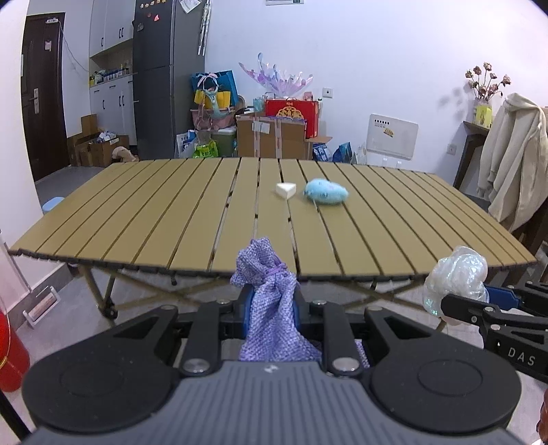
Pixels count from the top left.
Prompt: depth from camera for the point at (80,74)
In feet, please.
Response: 7.2 ft

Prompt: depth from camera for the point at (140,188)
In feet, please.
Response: 1.9 ft

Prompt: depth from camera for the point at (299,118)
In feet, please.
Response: 5.6 ft

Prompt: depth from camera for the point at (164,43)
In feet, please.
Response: 5.4 ft

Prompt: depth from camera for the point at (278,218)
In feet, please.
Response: 1.5 ft

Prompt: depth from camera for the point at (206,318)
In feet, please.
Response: 0.3 ft

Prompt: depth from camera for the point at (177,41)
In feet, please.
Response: 5.6 ft

